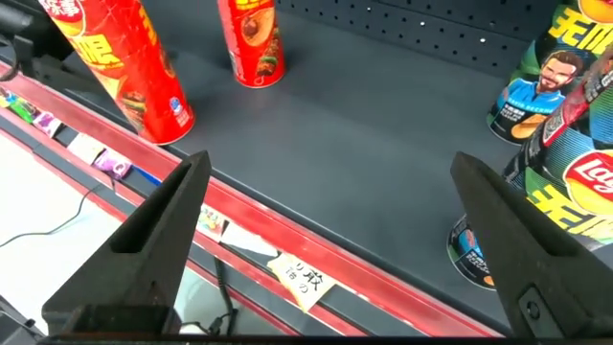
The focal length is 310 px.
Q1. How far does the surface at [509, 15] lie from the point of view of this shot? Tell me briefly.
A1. The camera sees the surface at [509, 15] at a depth of 34.3 centimeters.

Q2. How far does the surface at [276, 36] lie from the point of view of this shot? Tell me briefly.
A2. The camera sees the surface at [276, 36] at a depth of 35.7 centimeters.

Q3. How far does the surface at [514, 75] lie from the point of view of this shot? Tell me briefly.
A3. The camera sees the surface at [514, 75] at a depth of 30.3 centimeters.

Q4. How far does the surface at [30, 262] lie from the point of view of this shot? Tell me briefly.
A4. The camera sees the surface at [30, 262] at a depth of 127.4 centimeters.

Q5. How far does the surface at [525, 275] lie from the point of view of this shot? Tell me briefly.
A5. The camera sees the surface at [525, 275] at a depth of 7.7 centimeters.

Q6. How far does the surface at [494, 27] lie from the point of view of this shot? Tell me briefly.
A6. The camera sees the surface at [494, 27] at a depth of 35.8 centimeters.

